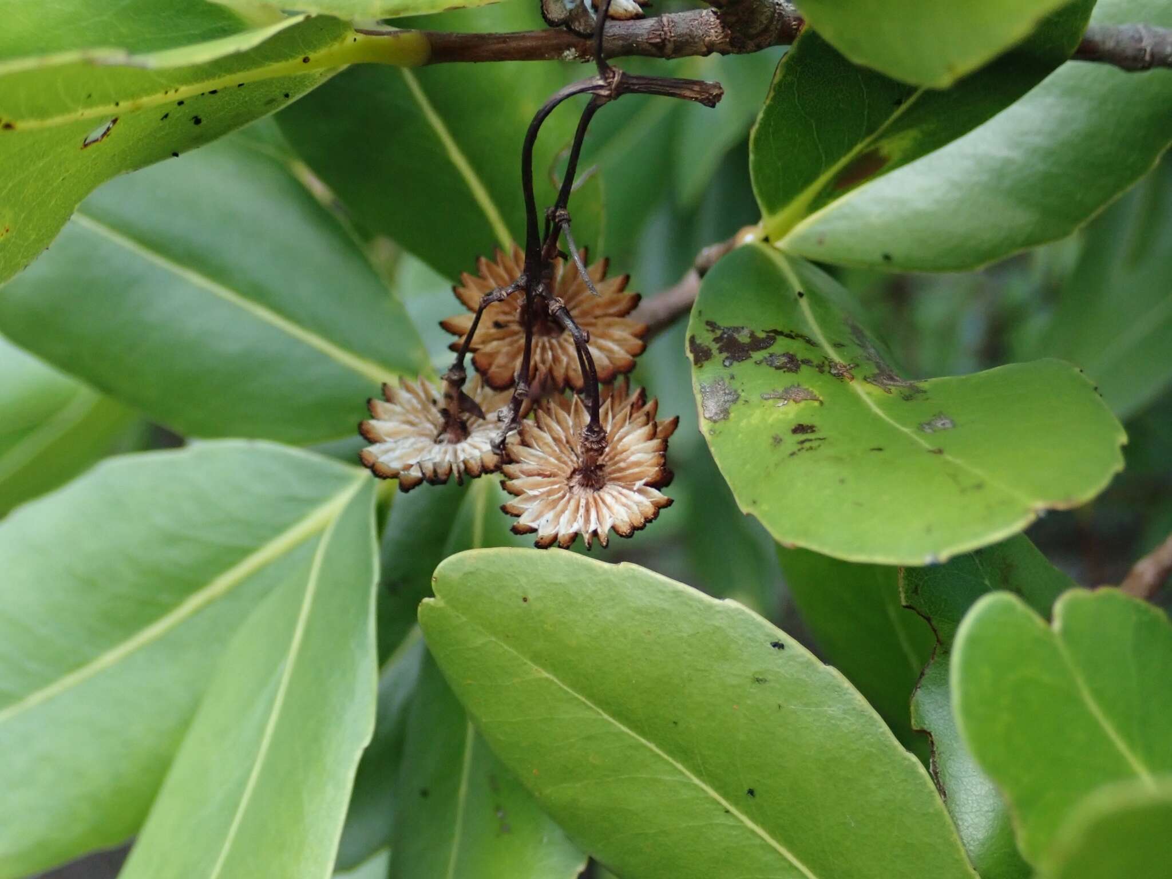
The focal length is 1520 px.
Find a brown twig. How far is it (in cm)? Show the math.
Position in the image: (681, 289)
Edge pixels: (647, 336), (742, 230)
Apparent span = sqrt((742 - 647)^2 + (336 - 230)^2) = 142 px
True span: about 1.7 cm
Distance from the camera = focal length * true span / apparent span = 1520 * 1.7 / 142 = 18.2 cm
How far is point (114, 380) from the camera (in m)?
0.18
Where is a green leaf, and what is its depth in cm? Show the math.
Position in the image: (878, 424)
Edge pixels: (692, 357), (1085, 498)
Apparent span = sqrt((1085 - 692)^2 + (498 - 357)^2) = 418 px
True span: about 3.6 cm
Distance from the camera = focal length * true span / apparent span = 1520 * 3.6 / 418 = 13.1 cm
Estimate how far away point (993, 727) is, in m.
0.11
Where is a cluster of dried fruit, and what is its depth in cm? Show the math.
Position in the image: (554, 419)
Edge pixels: (385, 385), (665, 456)
Apparent span = sqrt((665 - 385)^2 + (456 - 385)^2) = 289 px
True span: about 2.9 cm
Distance from the camera = focal length * true span / apparent span = 1520 * 2.9 / 289 = 15.3 cm
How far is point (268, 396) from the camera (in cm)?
18.7
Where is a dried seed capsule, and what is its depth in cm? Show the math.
Position in the image: (546, 329)
Edge pixels: (443, 320), (645, 332)
Apparent span = sqrt((645 - 443)^2 + (332 - 320)^2) = 202 px
True span: about 2.1 cm
Distance from the camera = focal length * true span / apparent span = 1520 * 2.1 / 202 = 15.8 cm
